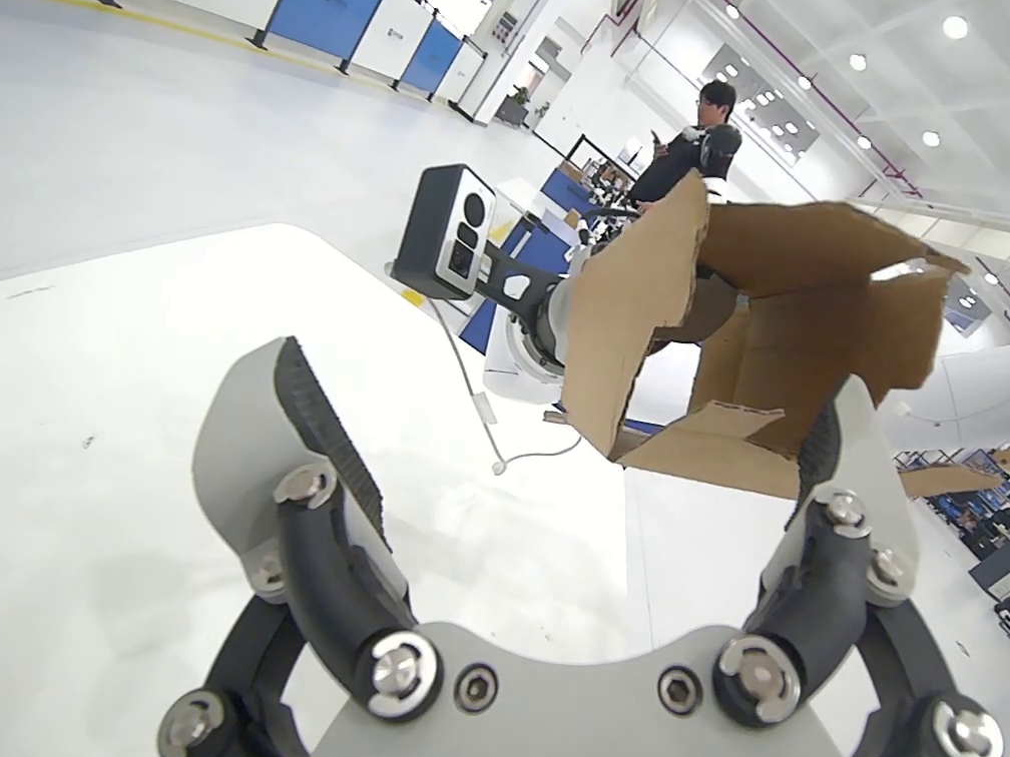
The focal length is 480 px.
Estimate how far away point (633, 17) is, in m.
6.24
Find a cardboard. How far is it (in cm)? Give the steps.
Location: (814, 322)
Endpoints: (726, 484), (783, 207)
Size in pixels = √((783 − 726)² + (484 − 207)²) = 283 px
True size ≈ 9.0 cm
Distance = focal length × true size / size in pixels = 480 × 9.0 / 283 = 15.3 cm
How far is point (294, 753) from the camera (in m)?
0.07
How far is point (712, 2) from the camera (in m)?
6.15
